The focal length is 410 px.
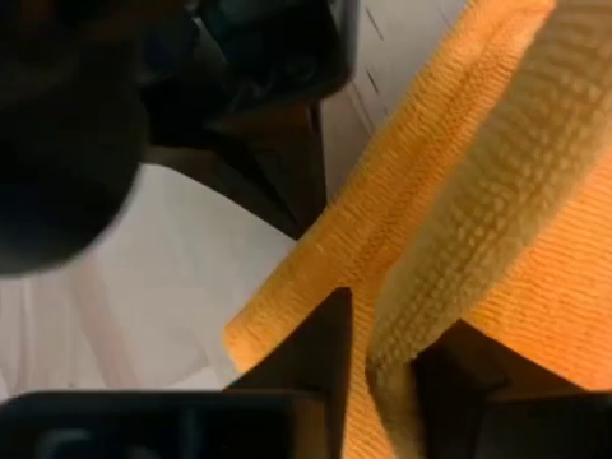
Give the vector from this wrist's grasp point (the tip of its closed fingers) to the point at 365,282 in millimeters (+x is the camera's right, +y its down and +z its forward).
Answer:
(-1, -2, 25)

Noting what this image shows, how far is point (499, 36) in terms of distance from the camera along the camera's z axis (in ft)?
0.417

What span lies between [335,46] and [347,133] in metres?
0.061

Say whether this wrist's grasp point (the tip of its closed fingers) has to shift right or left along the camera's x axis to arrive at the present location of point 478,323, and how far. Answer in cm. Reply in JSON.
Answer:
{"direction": "right", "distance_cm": 3.2}

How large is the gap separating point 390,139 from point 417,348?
7.8cm

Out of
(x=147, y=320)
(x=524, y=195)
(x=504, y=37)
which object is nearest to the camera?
(x=524, y=195)

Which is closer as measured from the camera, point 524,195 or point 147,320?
point 524,195

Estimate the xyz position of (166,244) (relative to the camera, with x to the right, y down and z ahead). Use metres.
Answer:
(-0.054, 0.006, 0.168)

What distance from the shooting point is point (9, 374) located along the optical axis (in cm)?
18.5

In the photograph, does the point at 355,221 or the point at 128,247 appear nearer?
the point at 355,221

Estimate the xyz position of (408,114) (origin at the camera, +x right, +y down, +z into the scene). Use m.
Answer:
(0.034, -0.038, 0.134)

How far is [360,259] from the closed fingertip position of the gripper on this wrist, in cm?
2.9

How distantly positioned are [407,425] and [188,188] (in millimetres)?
121

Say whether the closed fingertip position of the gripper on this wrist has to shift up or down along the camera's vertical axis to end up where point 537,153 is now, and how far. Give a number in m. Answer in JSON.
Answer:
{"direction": "up", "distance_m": 0.031}

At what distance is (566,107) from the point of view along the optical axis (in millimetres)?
59

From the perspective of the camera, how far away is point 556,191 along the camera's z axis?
0.063 metres

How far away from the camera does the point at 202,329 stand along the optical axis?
160 millimetres

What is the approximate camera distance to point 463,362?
6.6 centimetres

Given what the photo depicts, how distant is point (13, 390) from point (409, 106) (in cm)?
19.7

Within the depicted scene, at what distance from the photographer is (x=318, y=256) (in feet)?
0.449

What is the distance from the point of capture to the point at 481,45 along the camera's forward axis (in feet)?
0.421

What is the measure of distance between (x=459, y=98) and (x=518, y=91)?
69 mm

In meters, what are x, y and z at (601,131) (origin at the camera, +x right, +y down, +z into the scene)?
(0.044, -0.015, 0.058)

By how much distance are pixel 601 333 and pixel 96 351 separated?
0.182m

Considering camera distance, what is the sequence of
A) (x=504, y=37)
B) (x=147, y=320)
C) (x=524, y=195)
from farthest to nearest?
(x=147, y=320) > (x=504, y=37) > (x=524, y=195)

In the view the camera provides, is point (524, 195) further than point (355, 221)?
No

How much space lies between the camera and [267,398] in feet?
0.117
